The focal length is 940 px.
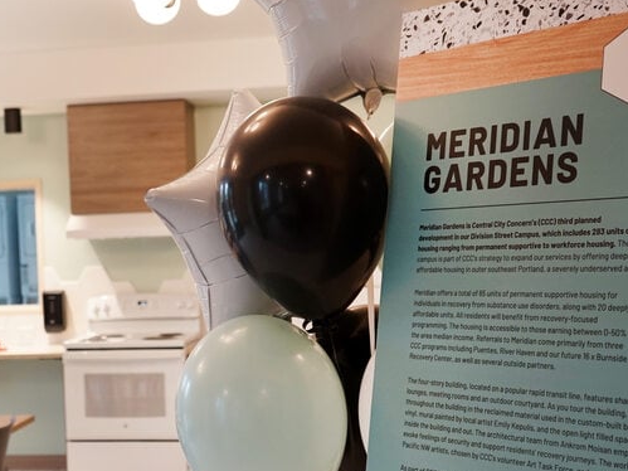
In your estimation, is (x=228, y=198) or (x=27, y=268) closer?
(x=228, y=198)

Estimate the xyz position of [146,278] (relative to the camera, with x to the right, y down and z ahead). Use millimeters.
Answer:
(-1133, 294, 6269)

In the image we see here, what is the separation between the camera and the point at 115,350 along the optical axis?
553 centimetres

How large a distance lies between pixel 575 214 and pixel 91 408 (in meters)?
4.90

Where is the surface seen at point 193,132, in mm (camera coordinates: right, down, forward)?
(-808, -678, 6242)

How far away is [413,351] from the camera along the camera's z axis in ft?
3.75

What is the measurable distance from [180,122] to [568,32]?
4903mm

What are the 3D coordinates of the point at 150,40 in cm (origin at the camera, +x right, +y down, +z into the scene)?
(-98, -115, 561)

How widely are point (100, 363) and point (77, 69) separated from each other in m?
1.79

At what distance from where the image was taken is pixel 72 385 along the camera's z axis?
18.2 feet

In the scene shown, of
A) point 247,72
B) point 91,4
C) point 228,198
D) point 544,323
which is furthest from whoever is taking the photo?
point 247,72

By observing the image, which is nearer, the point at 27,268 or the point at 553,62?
the point at 553,62

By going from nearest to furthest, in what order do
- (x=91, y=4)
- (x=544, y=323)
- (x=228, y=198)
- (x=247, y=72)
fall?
(x=544, y=323), (x=228, y=198), (x=91, y=4), (x=247, y=72)

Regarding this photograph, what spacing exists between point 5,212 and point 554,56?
19.6 ft

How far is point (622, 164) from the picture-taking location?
1017 millimetres

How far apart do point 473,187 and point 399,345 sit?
209mm

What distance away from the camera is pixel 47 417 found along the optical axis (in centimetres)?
632

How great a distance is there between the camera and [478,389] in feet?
3.54

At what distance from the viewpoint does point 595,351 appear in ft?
3.29

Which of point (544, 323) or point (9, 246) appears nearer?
point (544, 323)

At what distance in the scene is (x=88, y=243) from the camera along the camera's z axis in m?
6.29

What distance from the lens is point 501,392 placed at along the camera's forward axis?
3.48 ft

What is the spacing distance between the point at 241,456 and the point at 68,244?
5319 mm
